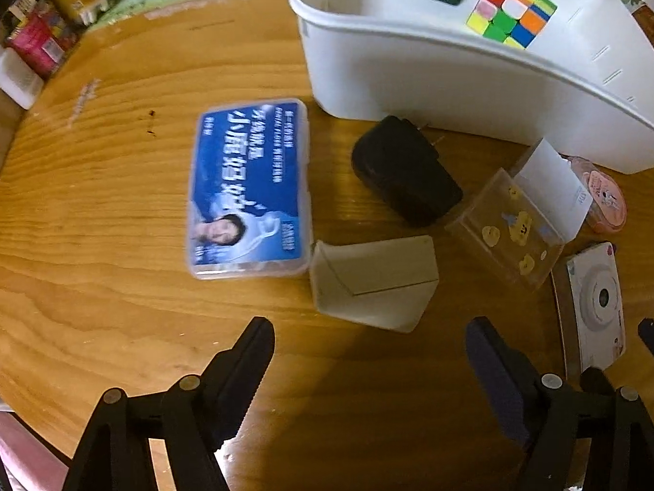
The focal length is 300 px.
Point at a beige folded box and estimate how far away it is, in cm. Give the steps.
Location: (374, 280)
Endpoints: (311, 289), (438, 283)
Apparent size = √((438 - 311)² + (289 - 283)²) = 127 px
Real size ≈ 5.9 cm
Distance from the camera = focal length · real size / apparent size = 300 · 5.9 / 127 = 13.9 cm
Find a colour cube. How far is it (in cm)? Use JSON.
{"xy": [510, 10], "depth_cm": 15.8}
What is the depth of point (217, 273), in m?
0.12
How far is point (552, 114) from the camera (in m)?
0.14
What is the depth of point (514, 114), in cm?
14.4
